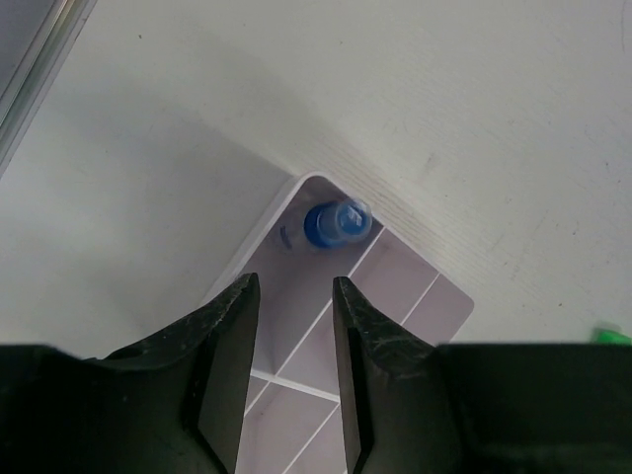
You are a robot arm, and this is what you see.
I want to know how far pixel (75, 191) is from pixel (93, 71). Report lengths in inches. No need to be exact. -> Straight line: 3 in.
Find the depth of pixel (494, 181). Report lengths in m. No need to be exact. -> About 0.31 m from the camera.
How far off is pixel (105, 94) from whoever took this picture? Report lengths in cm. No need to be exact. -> Pixel (105, 94) sits about 27 cm away.
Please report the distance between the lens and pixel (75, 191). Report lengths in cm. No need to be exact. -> 28 cm from the camera.
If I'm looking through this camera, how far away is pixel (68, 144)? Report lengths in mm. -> Roughly 275 mm.
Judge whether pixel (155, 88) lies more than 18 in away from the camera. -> no
